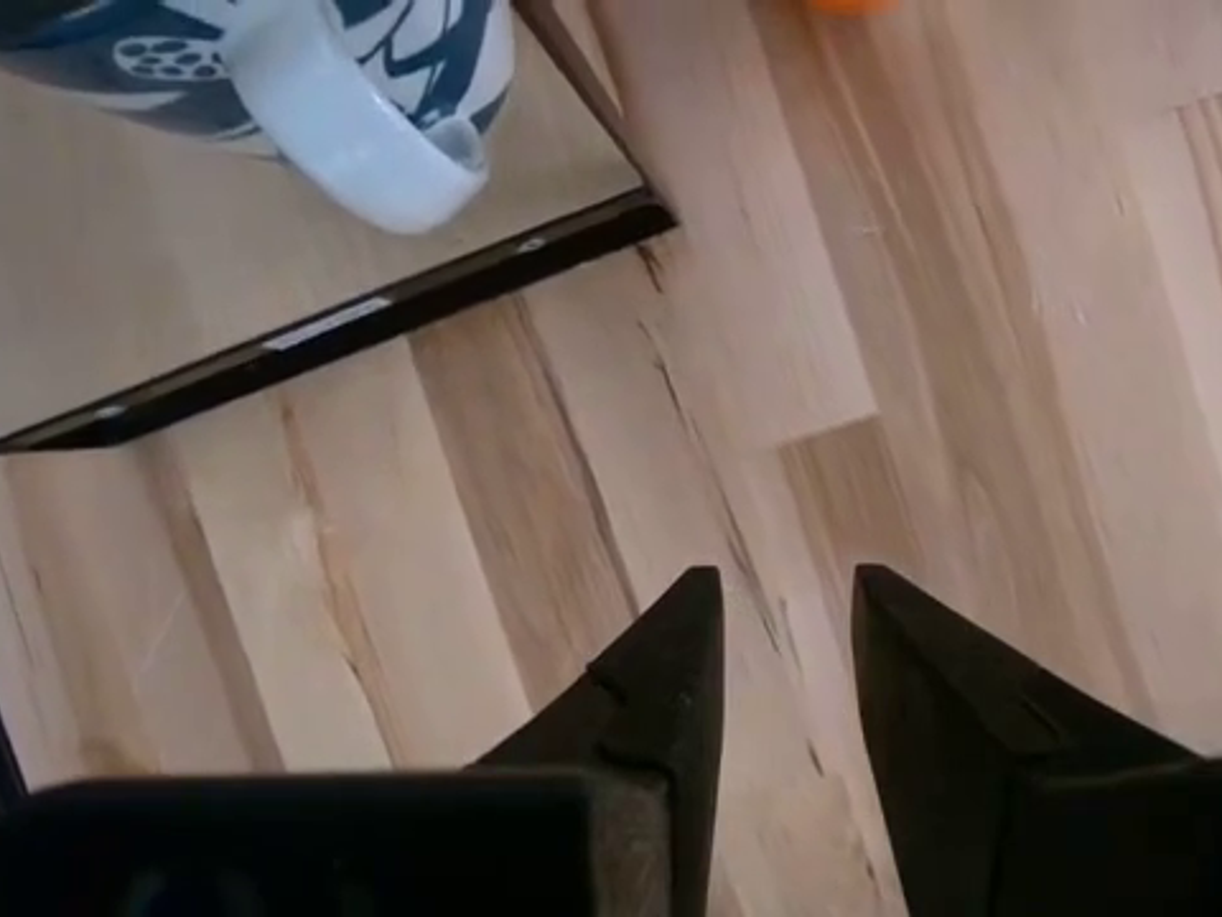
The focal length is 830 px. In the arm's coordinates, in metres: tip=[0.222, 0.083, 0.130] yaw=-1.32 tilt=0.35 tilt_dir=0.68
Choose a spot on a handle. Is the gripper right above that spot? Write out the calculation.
Handle: at (403, 174)
Where the gripper would land: (822, 503)
Error right in the picture ≈ -0.061 m
Error up in the picture ≈ 0.060 m
Picture right, in the arm's axes = (cos(yaw), sin(yaw)) = (cos(-1.32), sin(-1.32)) = (0.248, -0.969)
Picture up, in the arm's axes = (-sin(yaw), cos(yaw)) = (0.969, 0.248)
Move = error right × picture right + error up × picture up = -0.061 × (0.248, -0.969) + 0.060 × (0.969, 0.248) = (0.043, 0.074) m
New position = tip + move = (0.222, 0.083) + (0.043, 0.074) = (0.265, 0.157) m
Distance to move = √(0.043² + 0.074²) = 0.086 m
Lined up (within 0.02 m)? 0.086 ≥ 0.02, so no
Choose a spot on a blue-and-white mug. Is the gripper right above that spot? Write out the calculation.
Blue-and-white mug: at (352, 87)
Where the gripper would land: (822, 503)
Error right in the picture ≈ -0.063 m
Error up in the picture ≈ 0.070 m
Picture right, in the arm's axes = (cos(yaw), sin(yaw)) = (cos(-1.32), sin(-1.32)) = (0.248, -0.969)
Picture up, in the arm's axes = (-sin(yaw), cos(yaw)) = (0.969, 0.248)
Move = error right × picture right + error up × picture up = -0.063 × (0.248, -0.969) + 0.070 × (0.969, 0.248) = (0.052, 0.078) m
New position = tip + move = (0.222, 0.083) + (0.052, 0.078) = (0.274, 0.161) m
Distance to move = √(0.052² + 0.078²) = 0.094 m
Lined up (within 0.02 m)? 0.094 ≥ 0.02, so no
